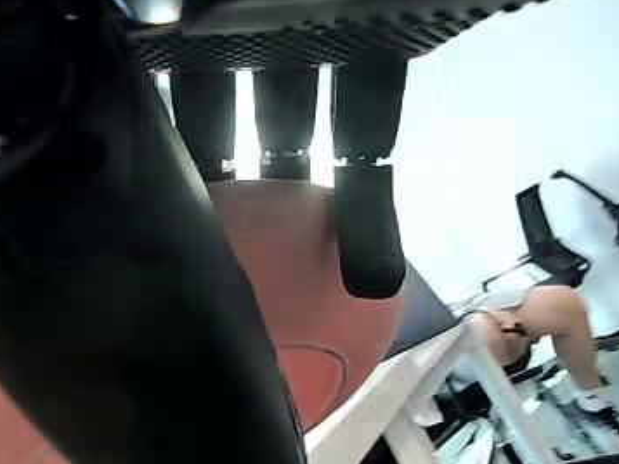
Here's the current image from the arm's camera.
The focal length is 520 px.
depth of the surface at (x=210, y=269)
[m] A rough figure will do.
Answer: The surface at (x=210, y=269) sits about 0.06 m away.
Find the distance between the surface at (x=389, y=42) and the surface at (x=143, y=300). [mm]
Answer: Around 59 mm, point to point.
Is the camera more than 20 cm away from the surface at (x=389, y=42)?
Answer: no
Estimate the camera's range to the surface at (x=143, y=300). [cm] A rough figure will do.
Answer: Around 5 cm.
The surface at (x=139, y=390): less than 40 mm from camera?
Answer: no
